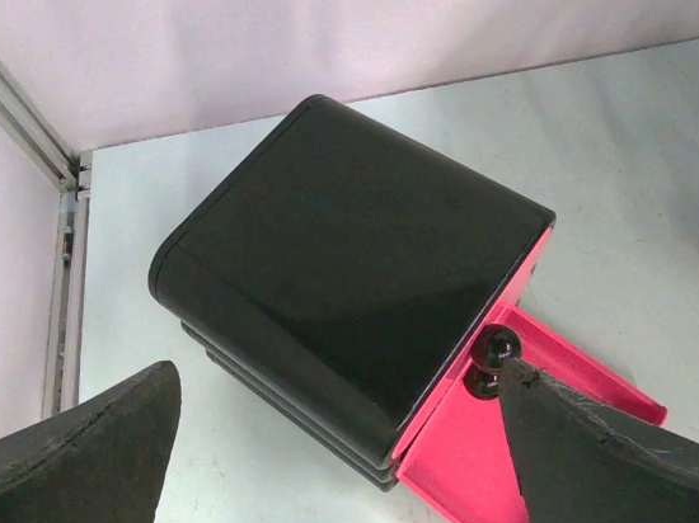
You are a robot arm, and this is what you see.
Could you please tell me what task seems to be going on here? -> Opening or closing a drawer
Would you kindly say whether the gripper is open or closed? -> The gripper is open.
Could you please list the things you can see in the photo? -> There is a black box with a pink drawer and a shiny dark round knob, two dark gripper fingers, a pale tabletop, a whitish wall and a metal frame.
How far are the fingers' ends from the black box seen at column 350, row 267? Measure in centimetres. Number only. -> 18.8
